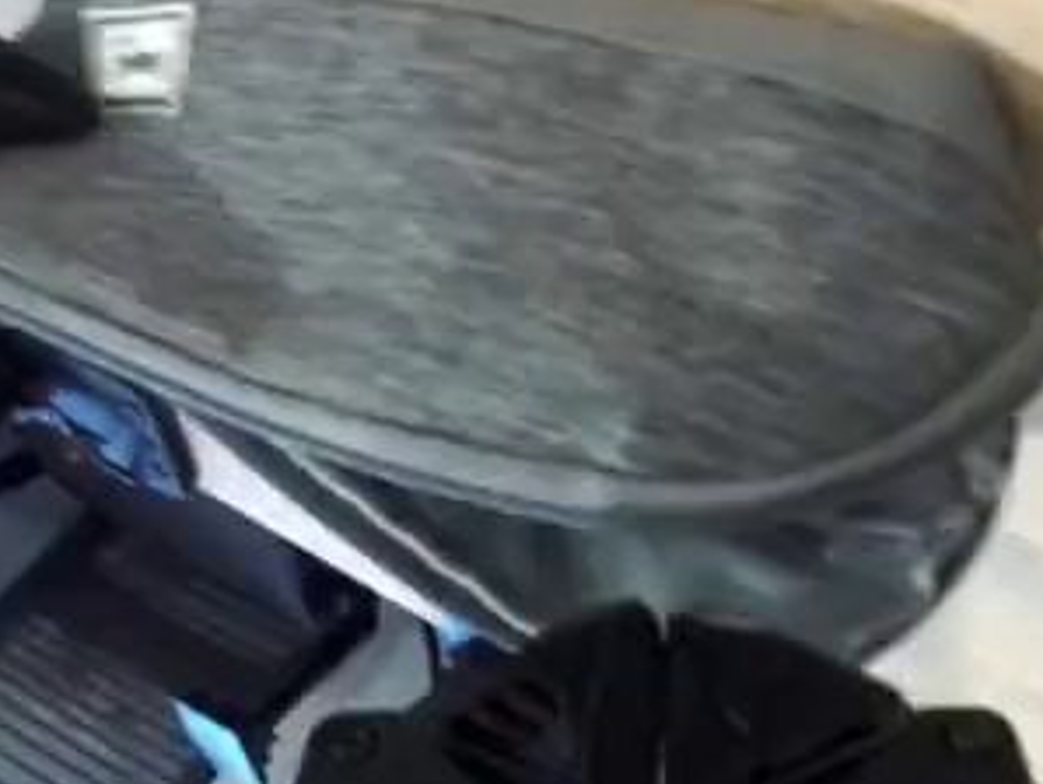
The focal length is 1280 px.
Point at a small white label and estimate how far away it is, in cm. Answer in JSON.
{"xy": [134, 33], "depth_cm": 25.0}
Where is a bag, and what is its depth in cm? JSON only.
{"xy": [561, 250], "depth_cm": 19.9}
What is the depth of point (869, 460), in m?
0.179
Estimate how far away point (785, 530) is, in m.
0.234
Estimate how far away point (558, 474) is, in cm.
18.9
